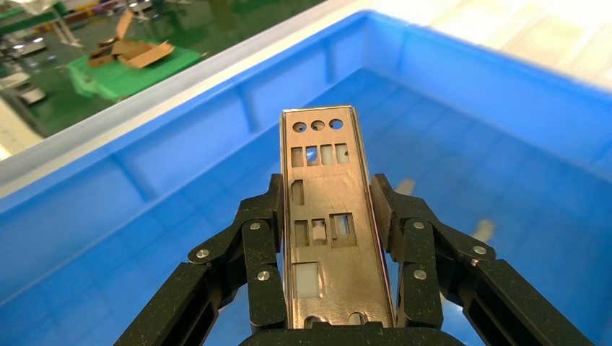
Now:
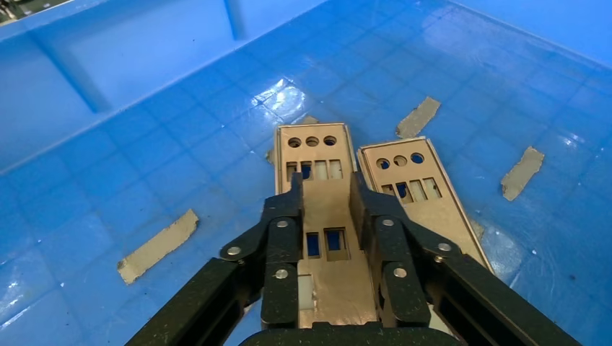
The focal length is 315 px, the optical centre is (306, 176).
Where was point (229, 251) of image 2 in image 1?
on the gripper
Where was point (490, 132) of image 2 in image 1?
[451, 203]
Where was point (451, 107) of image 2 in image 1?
[421, 183]
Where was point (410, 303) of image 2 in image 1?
on the gripper
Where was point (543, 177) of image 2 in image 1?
[491, 238]
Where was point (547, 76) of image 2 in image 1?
[493, 153]
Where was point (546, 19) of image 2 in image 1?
[489, 108]
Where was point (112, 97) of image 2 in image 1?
[160, 187]
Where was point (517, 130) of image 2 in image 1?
[471, 200]
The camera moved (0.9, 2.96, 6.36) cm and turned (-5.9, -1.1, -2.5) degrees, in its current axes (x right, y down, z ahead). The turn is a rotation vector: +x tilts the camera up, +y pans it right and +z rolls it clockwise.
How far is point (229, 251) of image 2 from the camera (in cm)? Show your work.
In image 1: it moves with the camera, so can't triangulate
Depth ≈ 10.5 cm
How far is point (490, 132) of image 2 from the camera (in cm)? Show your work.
In image 1: (451, 203)
Lens distortion: small
With the camera's turn undone = (451, 203) rotated by (5.9, 1.1, 2.5) degrees = (457, 177)
Disparity in y = 177 - 132 = 45 px
Pixels from centre = 177 - 176 = 1 px
Depth = (focal length × move down - pixels from centre × move ahead) / disparity = (315 × 2.96 - 1 × 6.36) / 45 = (932.4 - 6.36) / 45 = 926.04 / 45 = 20.6 cm
